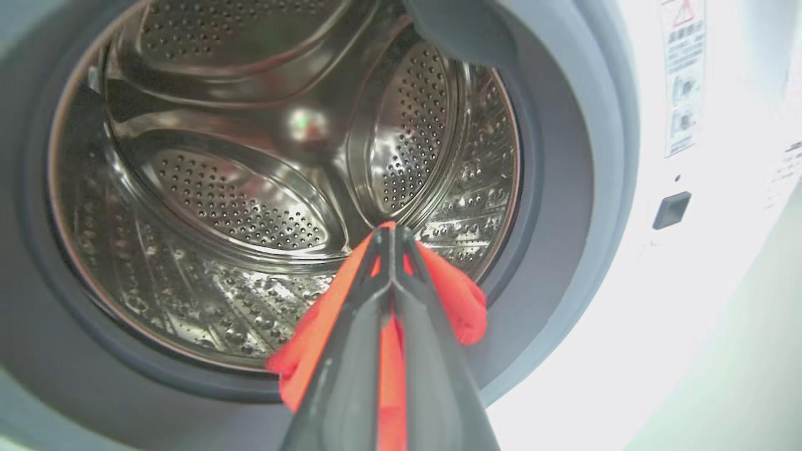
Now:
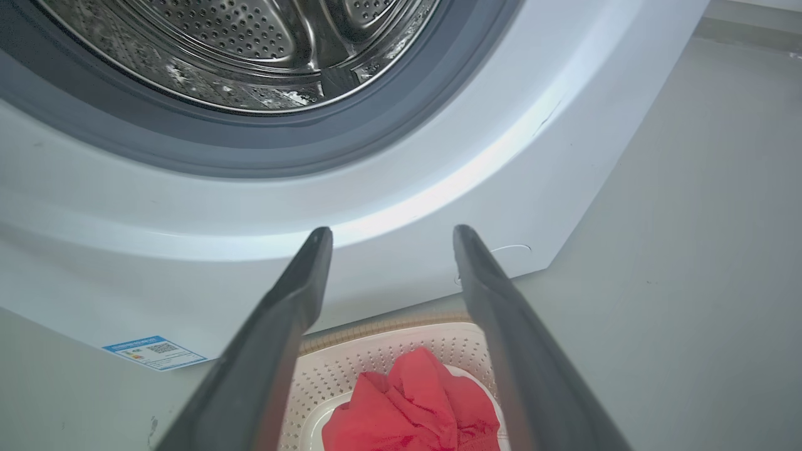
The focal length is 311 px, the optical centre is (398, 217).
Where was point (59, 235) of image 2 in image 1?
out of view
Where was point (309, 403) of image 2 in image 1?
out of view
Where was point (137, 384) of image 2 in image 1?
out of view
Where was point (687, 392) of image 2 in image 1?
out of view
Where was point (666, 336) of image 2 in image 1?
out of view
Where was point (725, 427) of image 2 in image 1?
out of view
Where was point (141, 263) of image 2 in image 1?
out of view
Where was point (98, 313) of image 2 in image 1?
out of view
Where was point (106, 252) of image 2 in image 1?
out of view
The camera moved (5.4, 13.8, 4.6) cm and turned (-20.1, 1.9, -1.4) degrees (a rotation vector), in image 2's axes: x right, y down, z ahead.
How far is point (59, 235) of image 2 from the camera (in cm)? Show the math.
Match in image 1: out of view, so can't triangulate
Depth by eye ≈ 22.4 cm
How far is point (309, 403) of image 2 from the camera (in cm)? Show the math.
Match in image 1: out of view, so can't triangulate
Depth by eye ≈ 37.4 cm
